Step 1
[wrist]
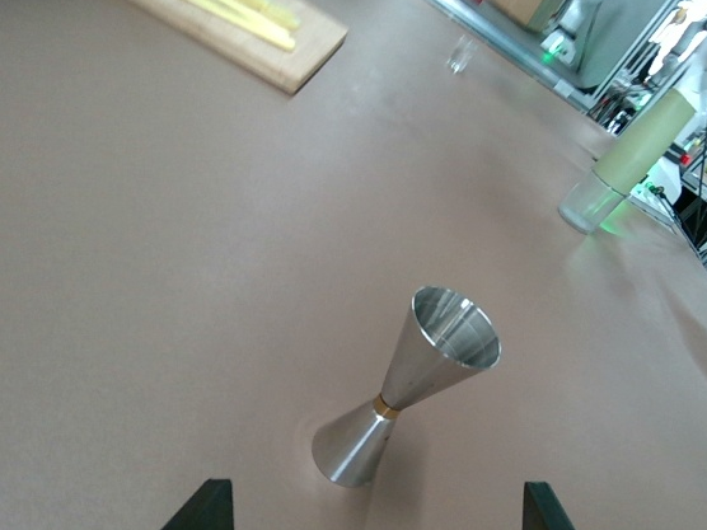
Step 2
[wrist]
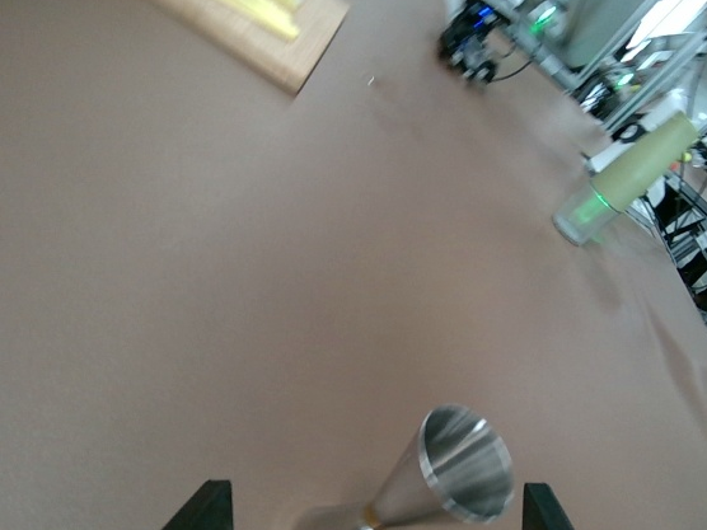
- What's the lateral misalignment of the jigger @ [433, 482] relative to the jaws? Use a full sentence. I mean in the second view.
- Compared with the fingertips, the jigger @ [433, 482] sits off to the side by 2 cm to the right.
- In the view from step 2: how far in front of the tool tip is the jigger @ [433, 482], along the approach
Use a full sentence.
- In the gripper's forward direction, the gap from the tips to the jigger @ [433, 482] measures 3 cm.
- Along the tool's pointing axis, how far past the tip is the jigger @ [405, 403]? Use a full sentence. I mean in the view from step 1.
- The remaining forward travel before the fingers are even with the jigger @ [405, 403] is 8 cm.
